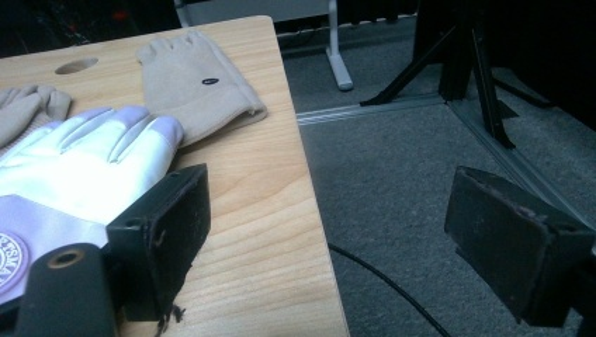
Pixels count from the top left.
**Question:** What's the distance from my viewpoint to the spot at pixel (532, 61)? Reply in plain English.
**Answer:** Maybe 125.2 cm.

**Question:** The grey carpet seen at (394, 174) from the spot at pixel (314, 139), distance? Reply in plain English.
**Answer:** They're about 34.3 cm apart.

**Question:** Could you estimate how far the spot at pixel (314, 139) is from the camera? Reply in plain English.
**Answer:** I'd estimate 119.3 cm.

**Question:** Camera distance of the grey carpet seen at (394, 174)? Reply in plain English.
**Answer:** 100.4 cm.

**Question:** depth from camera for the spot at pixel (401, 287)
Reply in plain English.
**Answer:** I'd estimate 72.4 cm.

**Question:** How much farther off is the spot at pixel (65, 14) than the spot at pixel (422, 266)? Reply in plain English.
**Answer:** Roughly 71.5 cm.

